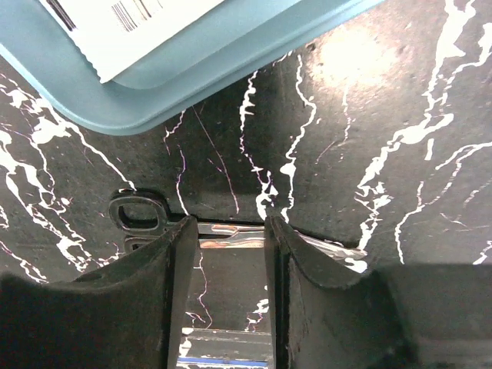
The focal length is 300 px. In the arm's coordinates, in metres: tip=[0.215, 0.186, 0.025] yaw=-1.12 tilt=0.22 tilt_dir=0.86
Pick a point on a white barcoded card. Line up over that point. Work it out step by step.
White barcoded card: at (131, 23)
Where the gripper would land: (233, 202)
Error right in the picture ~ -0.032 m
Error up in the picture ~ 0.085 m
Picture right, in the arm's axes = (cos(yaw), sin(yaw)) = (cos(-1.12), sin(-1.12)) = (0.436, -0.900)
Picture up, in the arm's axes = (-sin(yaw), cos(yaw)) = (0.900, 0.436)
Move = error right * picture right + error up * picture up = -0.032 * (0.436, -0.900) + 0.085 * (0.900, 0.436) = (0.063, 0.066) m
New position = tip + move = (0.215, 0.186) + (0.063, 0.066) = (0.278, 0.252) m
Length of the move = sqrt(0.063**2 + 0.066**2) = 0.091 m
Lined up to begin with (within 0.02 m)? 0.091 >= 0.02, so no
